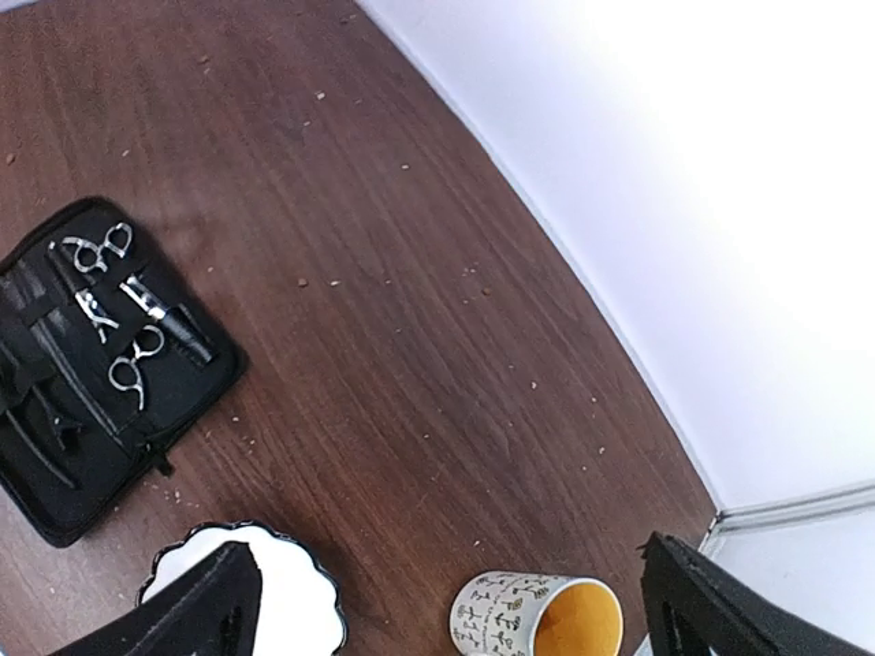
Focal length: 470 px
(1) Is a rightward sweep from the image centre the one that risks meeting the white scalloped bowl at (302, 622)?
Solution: no
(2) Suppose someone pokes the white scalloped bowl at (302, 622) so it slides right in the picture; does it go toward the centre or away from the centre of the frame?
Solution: toward the centre
